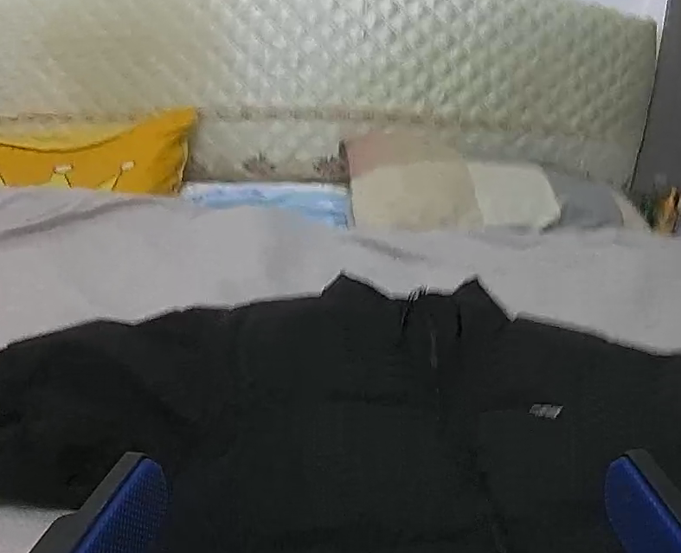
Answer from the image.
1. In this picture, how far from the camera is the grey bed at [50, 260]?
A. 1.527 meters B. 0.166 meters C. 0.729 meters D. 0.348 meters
C
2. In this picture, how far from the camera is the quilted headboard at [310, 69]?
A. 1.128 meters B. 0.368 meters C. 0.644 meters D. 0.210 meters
A
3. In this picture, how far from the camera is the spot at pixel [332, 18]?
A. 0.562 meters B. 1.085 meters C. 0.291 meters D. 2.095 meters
B
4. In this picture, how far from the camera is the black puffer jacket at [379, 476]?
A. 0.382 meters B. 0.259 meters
A
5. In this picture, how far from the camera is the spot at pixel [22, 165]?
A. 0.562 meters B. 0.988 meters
B
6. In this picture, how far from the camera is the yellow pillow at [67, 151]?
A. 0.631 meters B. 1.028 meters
B
